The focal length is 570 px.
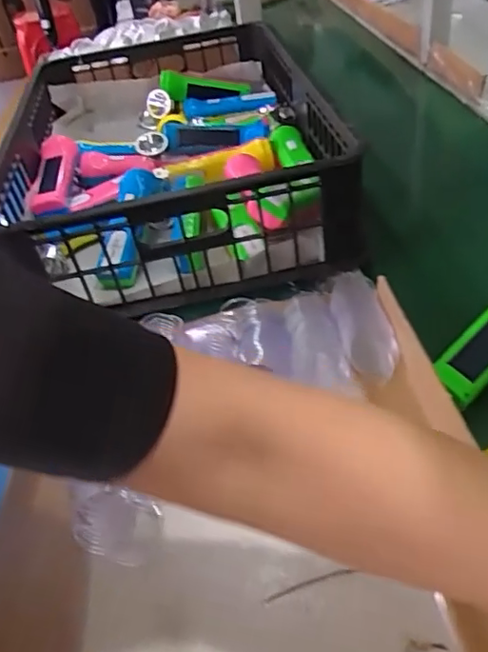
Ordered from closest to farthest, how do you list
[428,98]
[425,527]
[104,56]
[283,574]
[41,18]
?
[425,527], [283,574], [104,56], [428,98], [41,18]

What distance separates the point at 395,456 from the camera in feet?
0.805

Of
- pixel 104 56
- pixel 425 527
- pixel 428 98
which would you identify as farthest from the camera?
pixel 428 98

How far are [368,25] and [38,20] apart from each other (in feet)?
4.498

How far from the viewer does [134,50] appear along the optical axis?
87.4 centimetres

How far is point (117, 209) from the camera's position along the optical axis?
20.75 inches

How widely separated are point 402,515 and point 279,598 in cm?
17.6

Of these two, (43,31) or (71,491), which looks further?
(43,31)

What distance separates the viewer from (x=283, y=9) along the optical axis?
1.644 metres

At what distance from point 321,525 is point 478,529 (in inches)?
2.53

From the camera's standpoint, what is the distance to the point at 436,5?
4.805 feet

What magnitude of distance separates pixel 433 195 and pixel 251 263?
0.319 metres

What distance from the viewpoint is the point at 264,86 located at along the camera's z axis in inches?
36.59

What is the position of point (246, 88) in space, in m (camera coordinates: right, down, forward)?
(0.005, -0.386, 0.917)

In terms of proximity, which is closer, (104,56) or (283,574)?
(283,574)

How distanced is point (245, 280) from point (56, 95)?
51.0 cm

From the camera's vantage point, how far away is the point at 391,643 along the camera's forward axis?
34.7 centimetres

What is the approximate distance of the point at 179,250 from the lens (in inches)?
22.22

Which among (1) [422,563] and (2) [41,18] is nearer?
(1) [422,563]

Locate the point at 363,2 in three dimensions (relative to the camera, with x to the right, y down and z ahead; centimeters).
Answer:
(27.5, -74.3, 128.2)

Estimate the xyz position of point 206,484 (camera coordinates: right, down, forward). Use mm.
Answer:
(-16, 70, 255)

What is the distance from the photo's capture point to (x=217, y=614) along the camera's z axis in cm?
38.1

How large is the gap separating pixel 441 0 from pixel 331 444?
5.092ft
